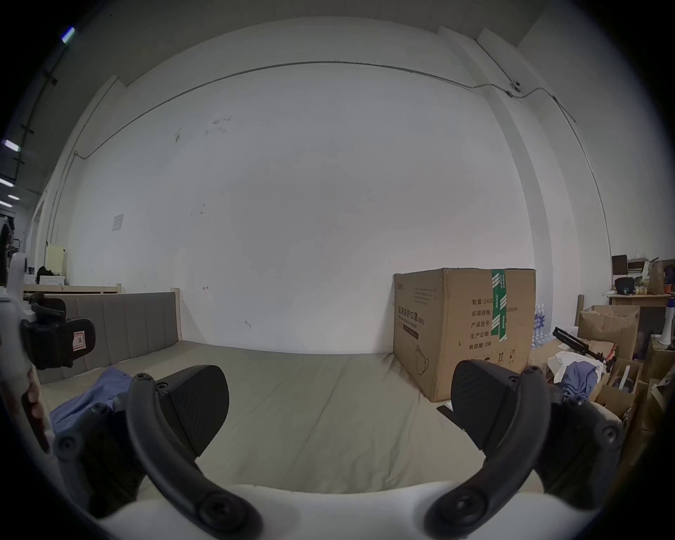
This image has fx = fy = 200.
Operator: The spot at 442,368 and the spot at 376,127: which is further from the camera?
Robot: spot at 376,127
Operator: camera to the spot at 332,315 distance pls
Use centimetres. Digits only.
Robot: 119
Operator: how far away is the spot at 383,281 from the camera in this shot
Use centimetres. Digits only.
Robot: 121
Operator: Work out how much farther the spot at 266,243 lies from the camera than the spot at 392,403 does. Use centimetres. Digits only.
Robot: 61
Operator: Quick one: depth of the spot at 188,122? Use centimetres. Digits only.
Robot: 124
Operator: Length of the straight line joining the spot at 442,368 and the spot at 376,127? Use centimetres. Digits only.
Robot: 160
